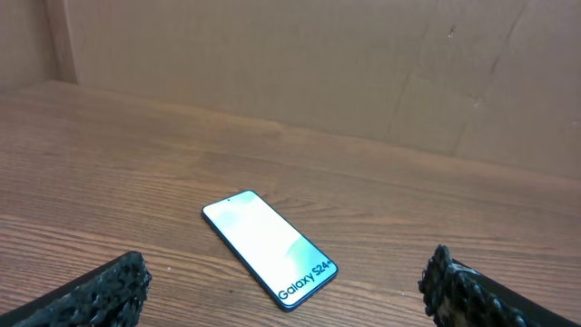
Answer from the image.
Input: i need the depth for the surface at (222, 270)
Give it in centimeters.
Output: 28.6 centimeters
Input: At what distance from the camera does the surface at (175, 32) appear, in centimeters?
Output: 56.5 centimeters
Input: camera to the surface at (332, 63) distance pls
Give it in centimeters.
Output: 56.3 centimeters
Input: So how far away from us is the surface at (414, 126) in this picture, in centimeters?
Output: 60.7 centimeters
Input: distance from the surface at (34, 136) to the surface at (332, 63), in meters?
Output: 0.502 meters
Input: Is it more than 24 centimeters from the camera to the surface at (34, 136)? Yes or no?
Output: yes
